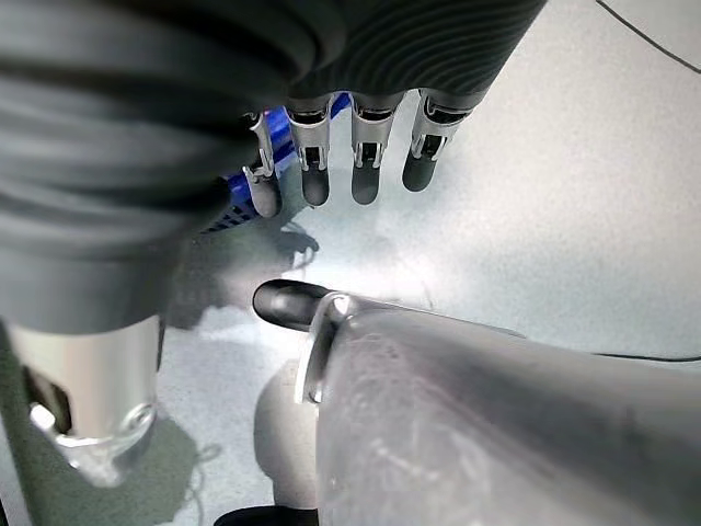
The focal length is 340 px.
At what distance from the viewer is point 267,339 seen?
511mm

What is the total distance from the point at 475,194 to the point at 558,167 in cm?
13.3

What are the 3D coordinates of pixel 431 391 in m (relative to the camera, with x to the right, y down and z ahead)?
(0.034, 0.039, 0.121)

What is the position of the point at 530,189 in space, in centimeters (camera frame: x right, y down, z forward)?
(29.7, -13.6, 53.1)

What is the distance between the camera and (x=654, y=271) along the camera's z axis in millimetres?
535

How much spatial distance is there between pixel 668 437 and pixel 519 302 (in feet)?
1.601

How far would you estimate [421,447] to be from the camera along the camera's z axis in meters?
0.104

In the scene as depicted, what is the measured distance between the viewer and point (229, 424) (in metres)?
0.500

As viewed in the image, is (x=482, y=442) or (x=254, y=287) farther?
(x=254, y=287)

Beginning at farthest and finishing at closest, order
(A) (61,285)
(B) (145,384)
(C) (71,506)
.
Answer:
(C) (71,506) > (B) (145,384) > (A) (61,285)

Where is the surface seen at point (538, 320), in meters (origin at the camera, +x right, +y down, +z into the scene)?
(0.308, 0.062, 0.529)

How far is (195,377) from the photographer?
1.639 feet

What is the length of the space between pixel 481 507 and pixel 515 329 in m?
0.513

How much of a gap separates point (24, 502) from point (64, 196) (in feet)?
2.226

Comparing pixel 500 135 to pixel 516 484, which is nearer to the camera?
pixel 516 484

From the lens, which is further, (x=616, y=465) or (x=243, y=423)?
(x=243, y=423)

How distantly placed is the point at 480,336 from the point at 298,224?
40.3cm

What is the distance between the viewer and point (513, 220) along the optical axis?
1.738 feet

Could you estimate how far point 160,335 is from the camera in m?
0.080

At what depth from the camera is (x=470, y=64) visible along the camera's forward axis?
0.082 meters

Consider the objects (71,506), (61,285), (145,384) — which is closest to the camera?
(61,285)

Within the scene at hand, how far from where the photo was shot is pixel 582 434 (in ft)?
0.277

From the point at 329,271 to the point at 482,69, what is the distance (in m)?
0.437
